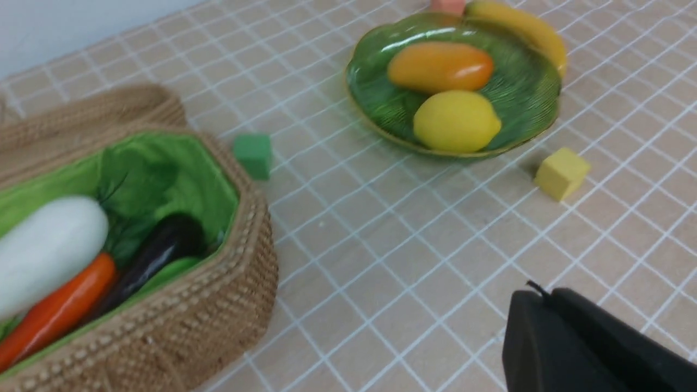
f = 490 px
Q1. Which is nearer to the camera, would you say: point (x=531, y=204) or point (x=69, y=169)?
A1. point (x=69, y=169)

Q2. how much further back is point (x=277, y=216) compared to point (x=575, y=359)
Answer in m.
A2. by 0.410 metres

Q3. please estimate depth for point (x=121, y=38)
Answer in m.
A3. The depth is 0.668 metres.

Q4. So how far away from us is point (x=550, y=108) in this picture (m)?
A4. Looks like 0.546 metres.

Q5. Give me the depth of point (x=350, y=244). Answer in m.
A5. Estimated at 0.474 metres.

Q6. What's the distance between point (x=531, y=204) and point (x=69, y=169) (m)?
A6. It's about 0.419 metres.

